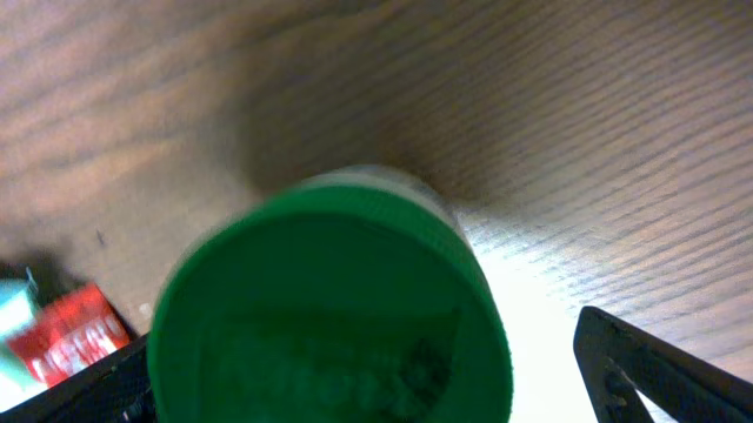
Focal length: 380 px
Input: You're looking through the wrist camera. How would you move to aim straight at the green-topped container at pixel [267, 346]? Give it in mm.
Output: left 20, then up 16
